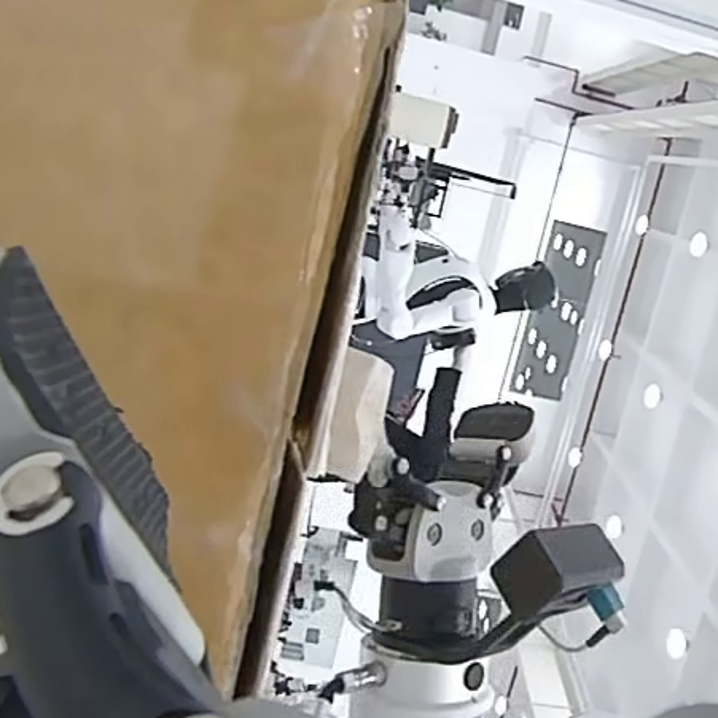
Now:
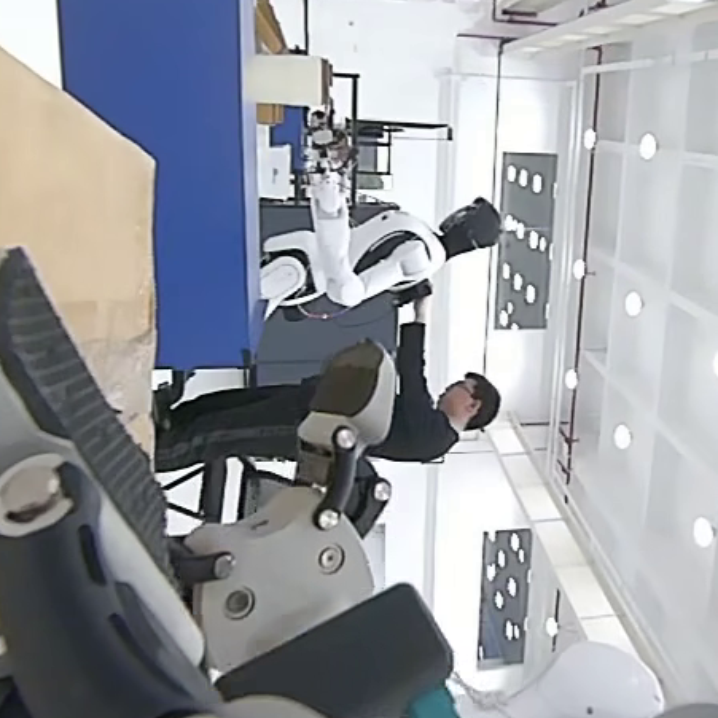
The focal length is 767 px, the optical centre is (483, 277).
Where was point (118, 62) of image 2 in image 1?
hidden
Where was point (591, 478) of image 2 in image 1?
hidden
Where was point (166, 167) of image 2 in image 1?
hidden
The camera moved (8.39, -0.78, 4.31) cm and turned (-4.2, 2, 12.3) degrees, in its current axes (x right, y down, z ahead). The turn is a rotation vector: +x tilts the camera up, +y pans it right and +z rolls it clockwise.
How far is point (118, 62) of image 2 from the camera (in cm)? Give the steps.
In image 1: hidden, so can't triangulate
Depth ~ 109.9 cm
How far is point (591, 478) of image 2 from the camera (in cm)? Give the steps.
In image 1: hidden, so can't triangulate
Depth ~ 922.3 cm
